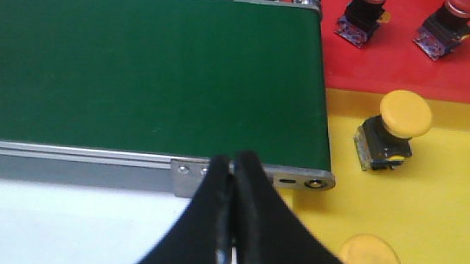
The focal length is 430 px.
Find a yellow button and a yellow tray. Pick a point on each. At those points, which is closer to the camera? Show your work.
Yellow button: at (395, 129), depth ~ 30.6 cm
Yellow tray: at (451, 220), depth ~ 34.3 cm
Depths: 30.6 < 34.3
Closer to the camera: yellow button
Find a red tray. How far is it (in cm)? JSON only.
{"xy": [408, 58], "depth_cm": 43.6}
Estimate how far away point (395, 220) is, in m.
0.341
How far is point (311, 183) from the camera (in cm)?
29.5
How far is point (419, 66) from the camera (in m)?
0.431
